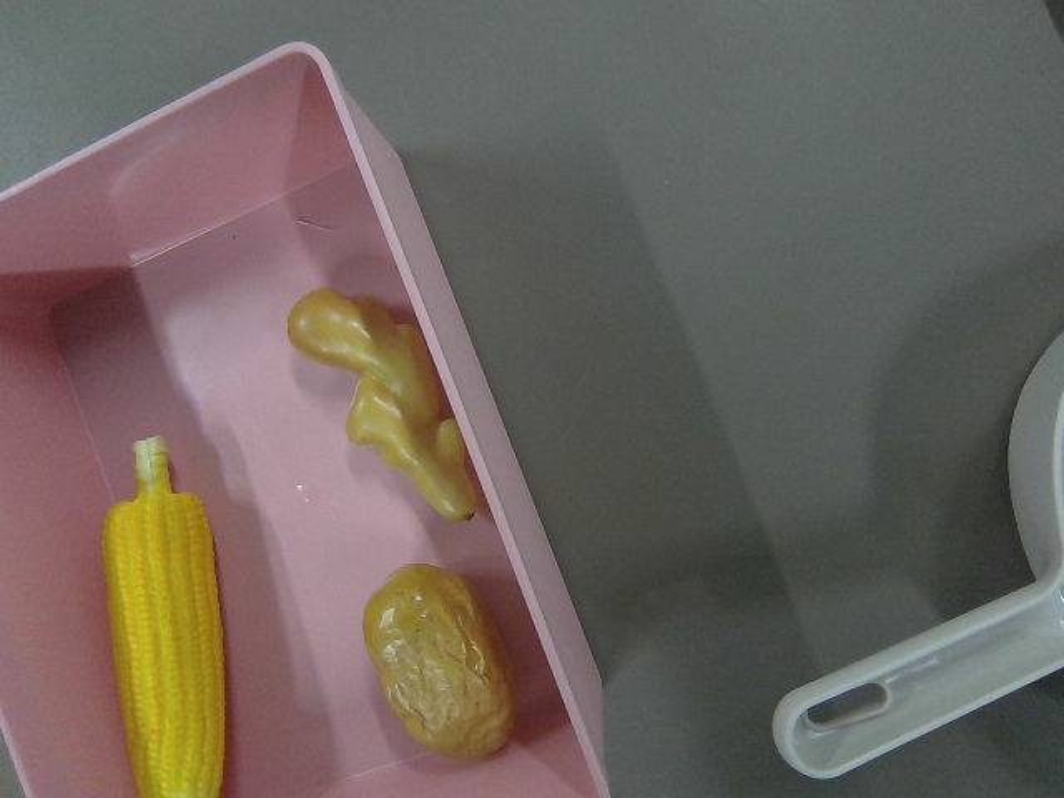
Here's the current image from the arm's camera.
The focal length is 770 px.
Input: A tight bounding box around the potato must grow to also include the corn cob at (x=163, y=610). Which side edge has to be pushed outward, the left or right one?
1: right 2: left
Output: 2
Input: If a robot sorting these two by position mixed up its rule and ordered them left-to-right instead of right-to-left, which comes first, the potato or the corn cob?
1: the corn cob 2: the potato
Output: 1
